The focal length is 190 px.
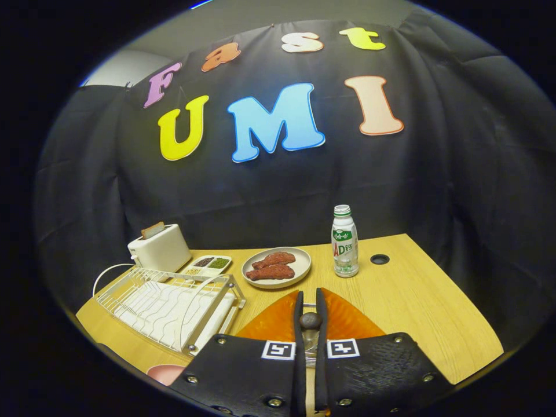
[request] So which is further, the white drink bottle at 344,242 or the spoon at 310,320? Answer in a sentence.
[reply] Between the spoon at 310,320 and the white drink bottle at 344,242, the one that lies farther from the camera is the white drink bottle.
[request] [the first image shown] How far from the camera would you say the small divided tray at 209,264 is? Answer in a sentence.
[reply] The distance between the lens and the small divided tray at 209,264 is 58.7 cm.
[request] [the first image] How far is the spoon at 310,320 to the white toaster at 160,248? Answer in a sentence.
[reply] The straight-line distance between the spoon at 310,320 and the white toaster at 160,248 is 61.0 cm.
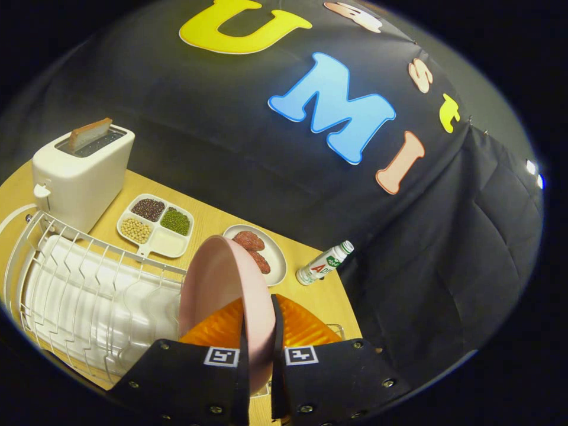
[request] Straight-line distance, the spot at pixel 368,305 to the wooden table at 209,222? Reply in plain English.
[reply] Straight-line distance, the spot at pixel 368,305 to the wooden table at 209,222: 84.1 cm.
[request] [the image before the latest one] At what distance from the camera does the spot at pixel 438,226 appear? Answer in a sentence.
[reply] The camera is separated from the spot at pixel 438,226 by 52.7 cm.
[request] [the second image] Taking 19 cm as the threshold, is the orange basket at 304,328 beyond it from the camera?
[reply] no
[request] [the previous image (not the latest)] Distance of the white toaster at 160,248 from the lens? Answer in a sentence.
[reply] The white toaster at 160,248 is at a depth of 53.2 cm.
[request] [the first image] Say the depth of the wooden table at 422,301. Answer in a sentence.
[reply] The distance between the camera and the wooden table at 422,301 comes out to 23.8 cm.
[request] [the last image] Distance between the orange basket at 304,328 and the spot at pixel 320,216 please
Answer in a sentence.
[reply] A straight line from the orange basket at 304,328 to the spot at pixel 320,216 would be 63.8 cm long.
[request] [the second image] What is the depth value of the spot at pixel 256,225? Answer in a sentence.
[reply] The distance between the lens and the spot at pixel 256,225 is 66.3 cm.
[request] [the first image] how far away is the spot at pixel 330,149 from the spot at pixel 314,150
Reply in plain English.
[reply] Straight-line distance, the spot at pixel 314,150 to the spot at pixel 330,149: 5.3 cm.
